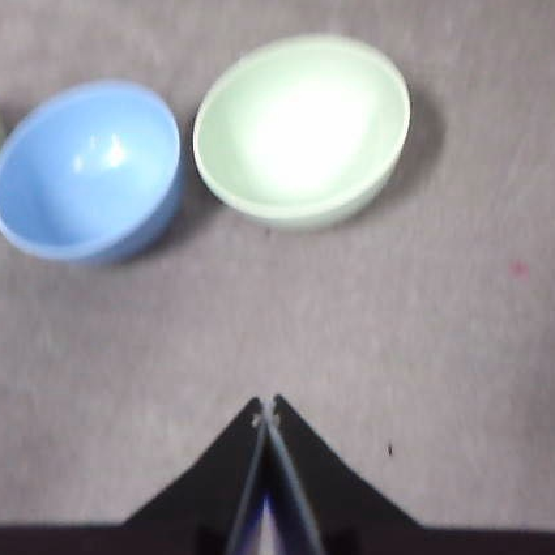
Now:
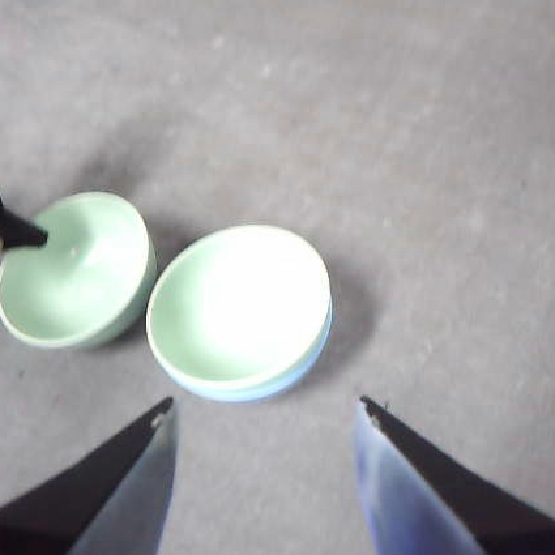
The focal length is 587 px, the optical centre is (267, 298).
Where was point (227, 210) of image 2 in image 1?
[76, 84]
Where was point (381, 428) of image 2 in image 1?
on the gripper
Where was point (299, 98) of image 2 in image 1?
out of view
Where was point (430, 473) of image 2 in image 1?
on the gripper
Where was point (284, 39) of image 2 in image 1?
out of view
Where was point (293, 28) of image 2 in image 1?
out of view
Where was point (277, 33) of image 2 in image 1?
out of view
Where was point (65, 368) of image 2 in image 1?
out of view
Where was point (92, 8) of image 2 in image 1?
out of view
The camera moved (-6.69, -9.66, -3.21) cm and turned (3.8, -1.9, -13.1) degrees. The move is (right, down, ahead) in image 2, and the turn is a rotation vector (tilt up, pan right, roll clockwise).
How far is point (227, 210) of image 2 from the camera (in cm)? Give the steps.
In image 1: (76, 84)
Lens distortion: small
Corrected for the turn = (76, 84) rotated by (-3.8, 1.9, 13.1) degrees = (149, 94)
Disparity in y = 94 − 210 = -116 px
Pixels from centre = 94 − 298 = -204 px
Depth = (focal length × move down − pixels from centre × move ahead) / disparity = (587 × (-9.66) − (-204) × (-3.21)) / (-116) = (-5670.42 − 654.84) / (-116) = -6325.26 / (-116) = 54.5 cm
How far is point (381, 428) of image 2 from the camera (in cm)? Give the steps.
In image 1: it moves with the camera, so can't triangulate
Depth by eye ≈ 11.3 cm
